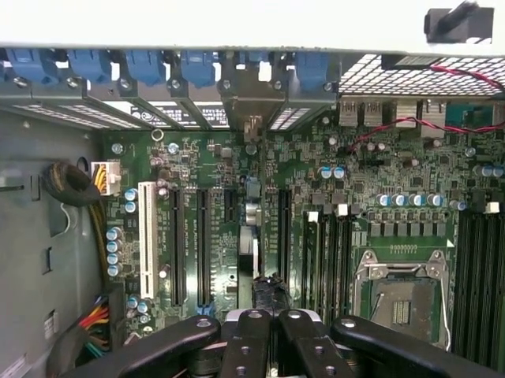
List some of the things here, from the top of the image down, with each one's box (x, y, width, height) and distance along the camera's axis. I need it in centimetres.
- blue plastic latch: [6, 49, 53, 36]; 10.9 cm
- blue plastic latch: [67, 50, 44, 34]; 11.0 cm
- blue plastic latch: [125, 50, 41, 37]; 11.1 cm
- blue plastic latch: [181, 51, 34, 37]; 11.1 cm
- blue plastic latch: [239, 51, 29, 14]; 11.6 cm
- blue plastic latch: [295, 52, 33, 39]; 11.3 cm
- green motherboard: [103, 113, 402, 237]; 24.0 cm
- black cable bundle: [42, 161, 59, 46]; 17.2 cm
- multicolored wire bundle: [92, 165, 15, 28]; 20.7 cm
- white expansion slot: [138, 182, 21, 116]; 22.2 cm
- black memory slot: [196, 189, 15, 117]; 23.8 cm
- black memory slot: [167, 189, 19, 117]; 23.6 cm
- black memory slot: [223, 189, 15, 34]; 23.2 cm
- black memory slot: [277, 190, 15, 97]; 22.9 cm
- black memory slot: [488, 215, 17, 154]; 24.6 cm
- black memory slot: [337, 217, 16, 99]; 24.2 cm
- blue plastic latch: [196, 302, 20, 15]; 23.9 cm
- multicolored wire bundle: [79, 304, 30, 54]; 20.8 cm

